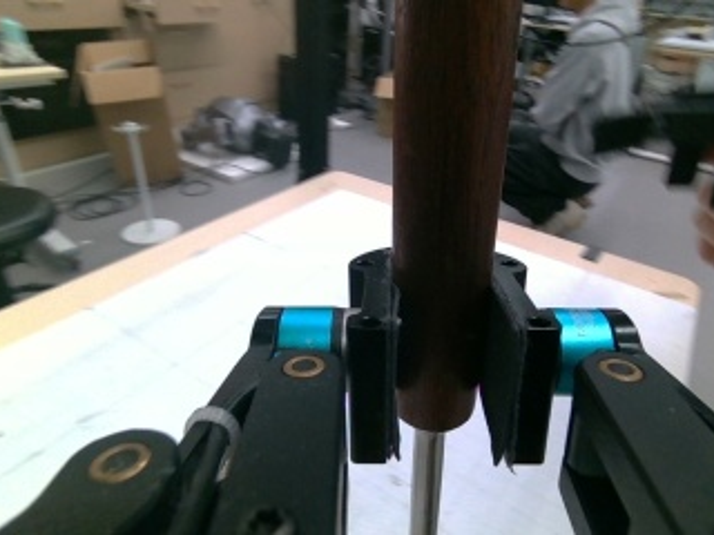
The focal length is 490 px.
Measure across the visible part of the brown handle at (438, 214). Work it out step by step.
Physical span: about 1.8 cm
Edge pixels: (394, 214), (497, 216)
Apparent span = sqrt((497 - 394)^2 + (216 - 214)^2) = 103 px
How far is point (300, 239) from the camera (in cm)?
60.8
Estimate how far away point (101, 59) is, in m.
2.237
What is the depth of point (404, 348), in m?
0.096
